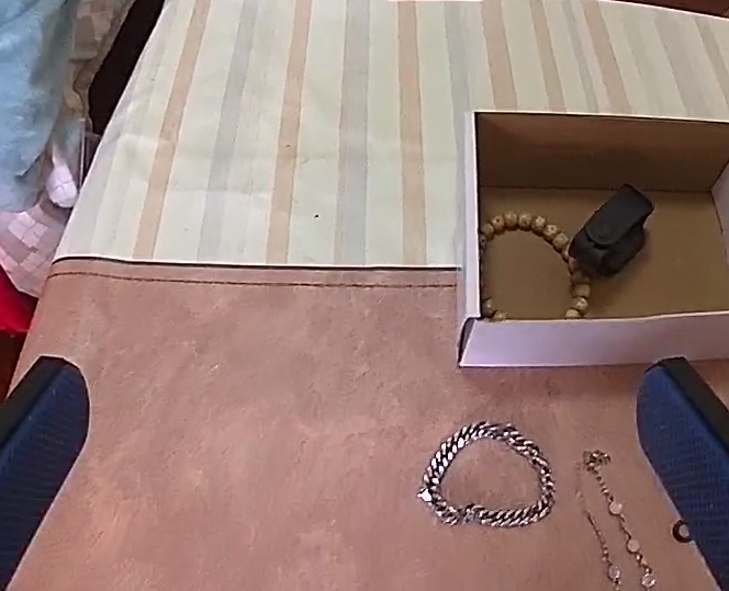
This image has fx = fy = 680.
Q1. Camera-to-spot at [325, 202] range? I need it in centimeters. Number only.
A1. 40.9

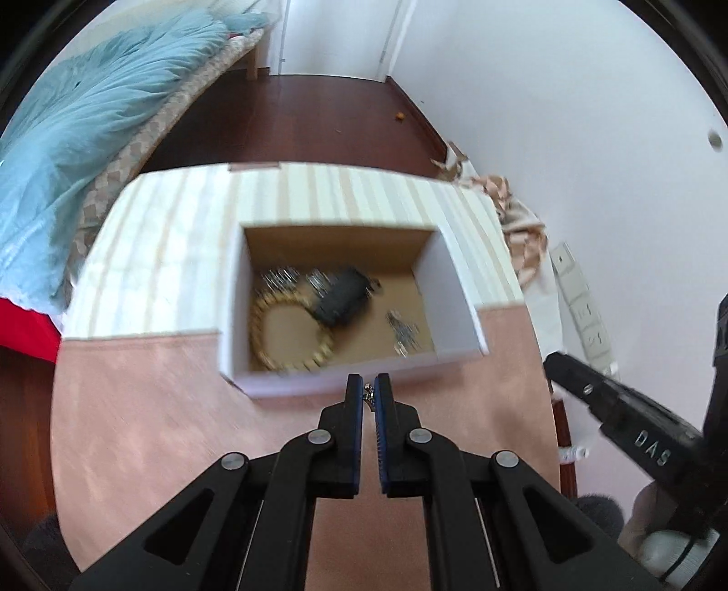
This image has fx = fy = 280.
Q2. Camera-to-spot at [429, 452] range? I need it in centimeters. Number only.
A2. 6.7

